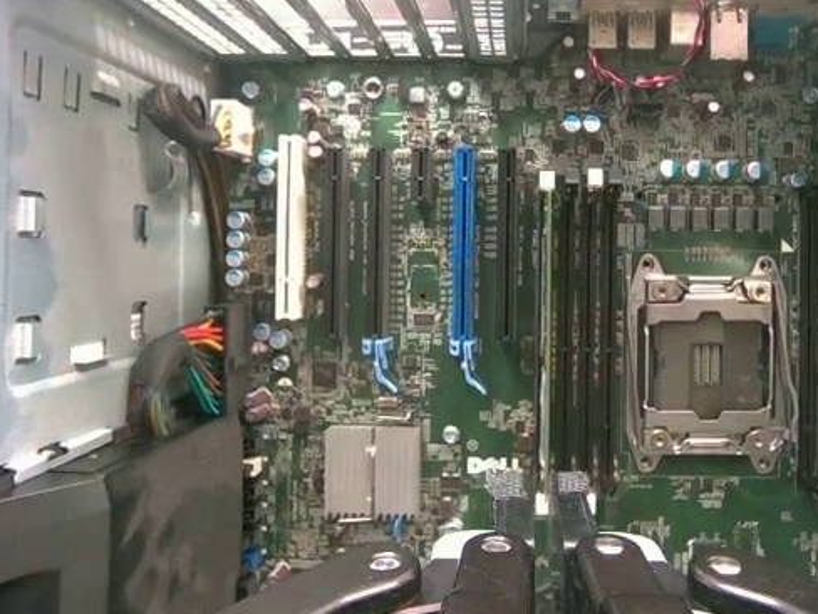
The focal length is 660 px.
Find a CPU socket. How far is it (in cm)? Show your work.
Position in the image: (701, 359)
Opposite edges: (707, 277), (707, 453)
Apparent size = 453 - 277 = 176 px
Real size ≈ 8.4 cm
Depth = focal length × real size / apparent size = 660 × 8.4 / 176 = 31.5 cm
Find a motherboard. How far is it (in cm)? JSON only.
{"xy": [533, 267], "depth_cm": 32.1}
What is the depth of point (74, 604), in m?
0.195
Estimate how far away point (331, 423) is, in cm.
32.1
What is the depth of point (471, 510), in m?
0.319
